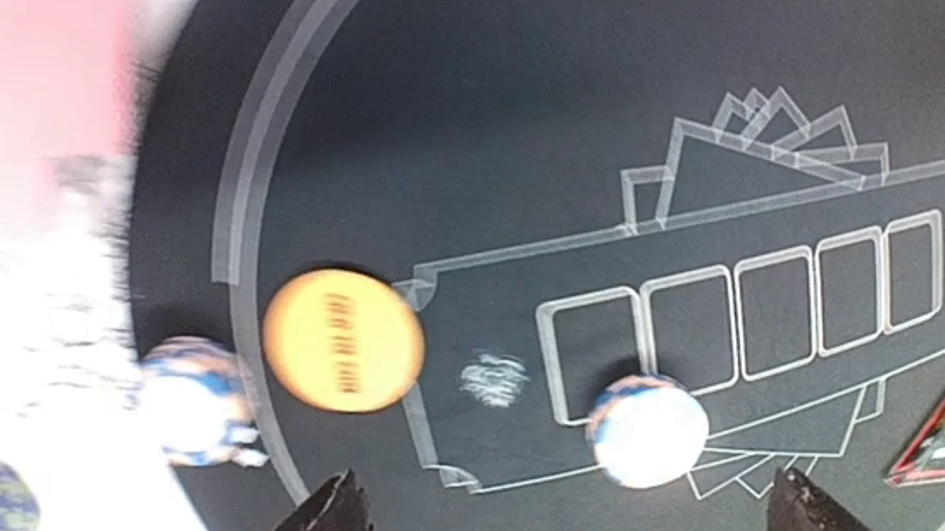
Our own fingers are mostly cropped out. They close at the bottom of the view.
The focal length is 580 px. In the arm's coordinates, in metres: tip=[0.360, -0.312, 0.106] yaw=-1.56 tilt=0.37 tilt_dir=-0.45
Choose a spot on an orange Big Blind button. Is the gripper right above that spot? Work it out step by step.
Orange Big Blind button: pixel (340, 333)
Spot straight below the gripper: (516, 333)
Gap right in the picture ≈ -0.059 m
Gap up in the picture ≈ 0.004 m
Picture right, in the arm's axes = (cos(yaw), sin(yaw)) = (cos(-1.56), sin(-1.56)) = (0.011, -1.000)
Picture up, in the arm's axes = (-sin(yaw), cos(yaw)) = (1.000, 0.011)
Move = gap right * picture right + gap up * picture up = -0.059 * (0.011, -1.000) + 0.004 * (1.000, 0.011) = (0.003, 0.059) m
Goal = tip + move = (0.360, -0.312) + (0.003, 0.059) = (0.363, -0.253) m
Distance to move = sqrt(0.003^2 + 0.059^2) = 0.059 m
Lined up (within 0.02 m)? 0.059 >= 0.02, so no
